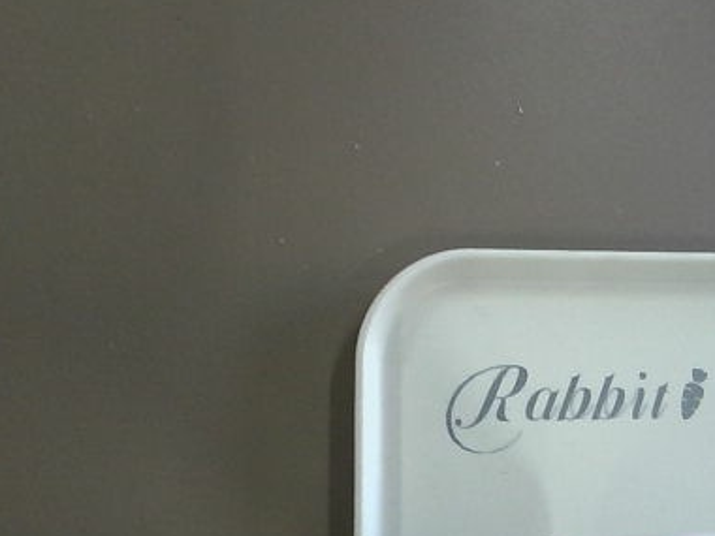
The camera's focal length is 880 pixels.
- Range to point column 326, row 373 in cm? Roughly is fine.
= 27
- camera to point column 270, row 85 distance pls
Measure in cm. Roughly is fine.
= 28
- Depth reading at point column 569, row 2 in cm? Roughly is fine.
= 30
- How much distance separates the camera from point column 36, row 260 in cm? Roughly is fine.
= 27
- how far between point column 569, row 2 and point column 36, row 260
Measure in cm. Roughly is fine.
= 19
